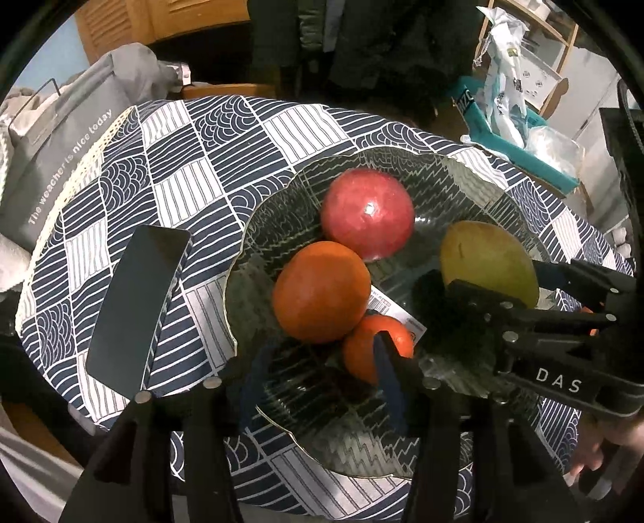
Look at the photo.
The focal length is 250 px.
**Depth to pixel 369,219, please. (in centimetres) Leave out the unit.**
15

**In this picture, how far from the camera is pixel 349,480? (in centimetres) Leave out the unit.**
13

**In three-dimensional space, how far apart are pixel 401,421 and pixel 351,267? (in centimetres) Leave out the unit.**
9

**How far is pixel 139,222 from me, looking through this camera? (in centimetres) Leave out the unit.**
21

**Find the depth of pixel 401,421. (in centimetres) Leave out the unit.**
6

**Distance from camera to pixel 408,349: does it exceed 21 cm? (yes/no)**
no

